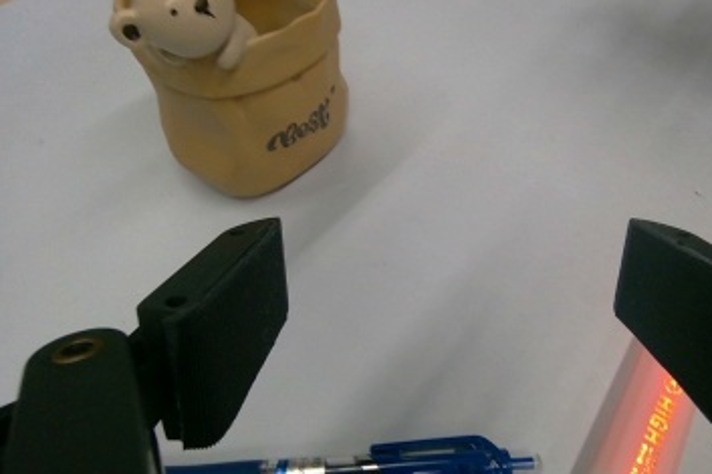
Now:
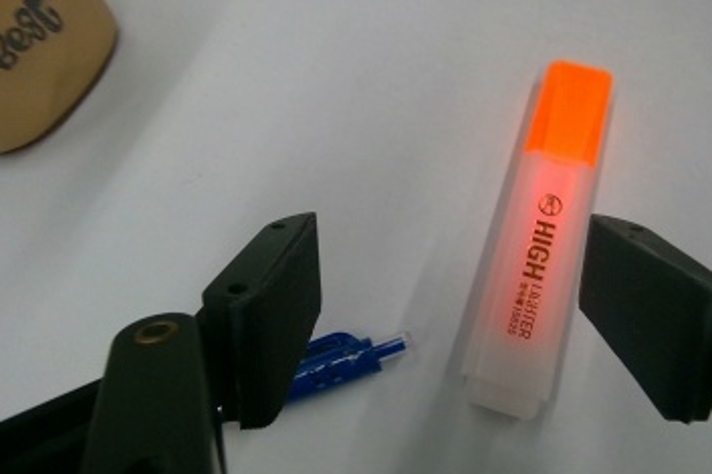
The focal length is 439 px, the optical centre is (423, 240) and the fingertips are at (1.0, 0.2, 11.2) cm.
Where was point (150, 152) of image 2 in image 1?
[348, 231]
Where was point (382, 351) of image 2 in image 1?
[514, 465]
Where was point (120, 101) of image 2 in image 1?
[332, 182]
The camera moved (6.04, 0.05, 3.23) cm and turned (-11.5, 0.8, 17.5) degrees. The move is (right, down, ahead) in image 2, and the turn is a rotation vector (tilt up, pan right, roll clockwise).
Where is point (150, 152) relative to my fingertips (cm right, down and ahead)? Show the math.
Same point in image 1: (348, 231)
Lens distortion: small
Without the rotation = (348, 231) rotated by (11.5, -0.8, -17.5) degrees = (327, 167)
Parallax in x = 327 - 150 = 177 px
Pixels from centre = 327 - 423 = -96 px
Depth = (focal length * move right - pixels from centre * move ahead) / parallax = (439 * 6.04 - (-96) * 3.23) / 177 = (2651.56 - (-310.08)) / 177 = 2961.64 / 177 = 16.7 cm
Right of the camera = (x - centre x) * depth / focal length = (150 - 423) * 16.7 / 439 = -10.4 cm
Down from the camera = (y - centre y) * depth / focal length = (152 - 240) * 16.7 / 439 = -3.3 cm
From the fingertips = (right, down, depth) - fingertips = (-10.4, -3.3, 16.7) - (1.0, 0.2, 11.2) = (-11.4, -3.5, 5.5) cm
Would closing now pinch that exact spot? no
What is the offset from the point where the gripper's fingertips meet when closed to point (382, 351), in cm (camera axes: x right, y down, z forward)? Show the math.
Same point in image 1: (514, 465)
Lens distortion: small
Without the rotation = (514, 465) rotated by (11.5, -0.8, -17.5) degrees = (548, 331)
Parallax in x = 548 - 382 = 166 px
Pixels from centre = 548 - 423 = 125 px
Depth = (focal length * move right - pixels from centre * move ahead) / parallax = (439 * 6.04 - 125 * 3.23) / 166 = (2651.56 - 403.75) / 166 = 2247.81 / 166 = 13.5 cm
Right of the camera = (x - centre x) * depth / focal length = (382 - 423) * 13.5 / 439 = -1.3 cm
Down from the camera = (y - centre y) * depth / focal length = (351 - 240) * 13.5 / 439 = 3.4 cm
From the fingertips = (right, down, depth) - fingertips = (-1.3, 3.4, 13.5) - (1.0, 0.2, 11.2) = (-2.3, 3.2, 2.3) cm
Would closing now pinch that exact spot? no
